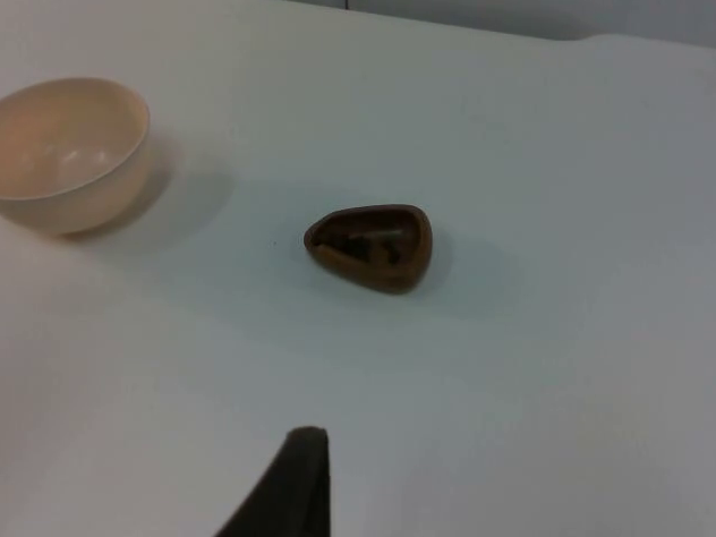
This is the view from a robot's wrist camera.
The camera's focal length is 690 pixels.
What's the z-distance of the bowl located at column 67, row 151 from the camera? (in m)
0.592 metres

Does pixel column 690, row 296 lie beyond 0.3 metres of the camera?
yes

From the camera, how far is the cup located at column 369, row 246? (in m)
0.511 metres

Next, the distance between the cup located at column 369, row 246 and the bowl located at column 67, row 151. (in m)
0.279 metres

Depth-wise, which is further back, pixel column 58, row 45 or pixel column 559, row 497?
pixel column 58, row 45

What is the distance between the camera and pixel column 138, row 126? (in m)
0.553 metres

